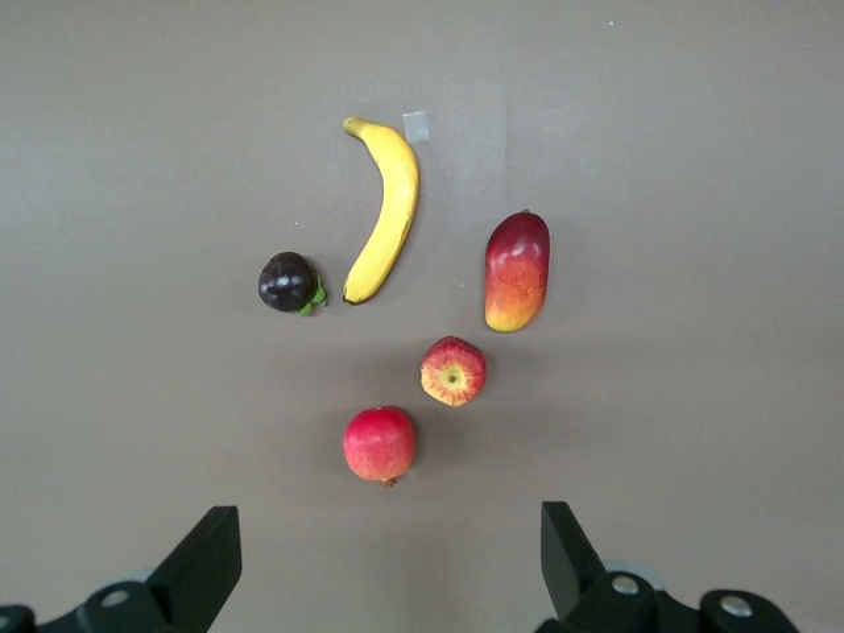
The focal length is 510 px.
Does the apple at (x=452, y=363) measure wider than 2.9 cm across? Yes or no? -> yes
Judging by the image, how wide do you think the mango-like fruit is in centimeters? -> Looks like 6.0 cm.
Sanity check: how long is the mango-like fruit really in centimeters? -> It comes to about 11.5 cm.
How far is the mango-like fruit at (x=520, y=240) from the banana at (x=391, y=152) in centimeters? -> About 15.6 cm, straight-line.
